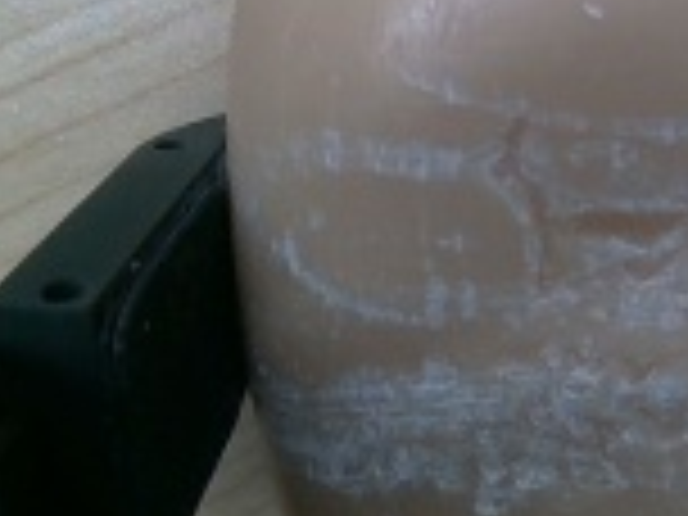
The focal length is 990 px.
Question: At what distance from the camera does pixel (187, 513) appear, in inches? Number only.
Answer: 3.2

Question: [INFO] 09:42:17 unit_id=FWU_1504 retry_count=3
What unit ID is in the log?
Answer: The unit ID is FWU_1504.

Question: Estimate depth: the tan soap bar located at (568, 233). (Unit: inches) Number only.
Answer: 2.6

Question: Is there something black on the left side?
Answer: Yes, there is a black object on the left side.

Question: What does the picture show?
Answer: A blurry close-up shows a smooth tan object with whitish, flaky marks beside a black part, with a pale wood-like surface behind them.

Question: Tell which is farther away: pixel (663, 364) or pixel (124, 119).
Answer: pixel (124, 119)

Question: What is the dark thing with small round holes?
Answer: It looks like a finger or jaw of the gripper.

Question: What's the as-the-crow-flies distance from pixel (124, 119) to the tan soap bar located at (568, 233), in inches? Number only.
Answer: 2.3

